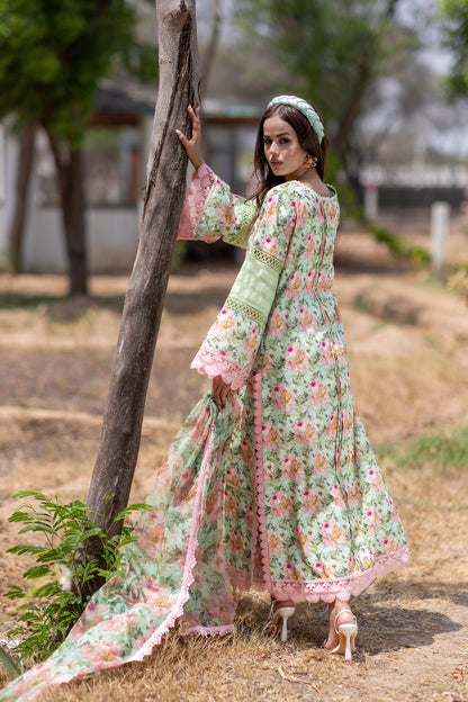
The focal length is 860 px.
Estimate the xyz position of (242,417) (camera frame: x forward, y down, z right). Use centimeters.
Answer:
(306, 24, 3)

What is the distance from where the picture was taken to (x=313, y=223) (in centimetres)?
293

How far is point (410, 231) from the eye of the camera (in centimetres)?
2461

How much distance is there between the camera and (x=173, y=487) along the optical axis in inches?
114

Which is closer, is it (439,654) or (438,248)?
(439,654)

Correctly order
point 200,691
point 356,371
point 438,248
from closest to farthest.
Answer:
point 200,691 → point 356,371 → point 438,248

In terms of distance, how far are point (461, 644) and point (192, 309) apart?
27.1ft

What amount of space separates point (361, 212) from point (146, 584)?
44.2 ft

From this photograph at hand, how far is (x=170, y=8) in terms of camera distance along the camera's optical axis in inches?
112

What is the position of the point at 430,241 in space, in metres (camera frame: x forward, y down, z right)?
(21.02, -2.70, 4.83)

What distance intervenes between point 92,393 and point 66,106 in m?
4.59

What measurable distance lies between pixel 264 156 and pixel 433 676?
186 cm

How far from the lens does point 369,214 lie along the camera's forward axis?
26609 millimetres

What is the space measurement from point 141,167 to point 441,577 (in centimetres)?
1323

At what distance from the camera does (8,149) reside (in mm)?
14945

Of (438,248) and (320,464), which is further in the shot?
(438,248)

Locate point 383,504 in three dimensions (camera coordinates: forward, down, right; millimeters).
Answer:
(3008, 540, 524)

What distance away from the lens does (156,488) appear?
2.91 meters

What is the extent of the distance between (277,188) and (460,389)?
5.12 meters

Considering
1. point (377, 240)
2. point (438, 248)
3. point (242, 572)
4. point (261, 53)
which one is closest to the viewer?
point (242, 572)

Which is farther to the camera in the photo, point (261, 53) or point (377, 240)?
point (261, 53)

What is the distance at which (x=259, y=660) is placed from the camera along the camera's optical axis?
2854 mm

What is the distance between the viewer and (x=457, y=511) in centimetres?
456
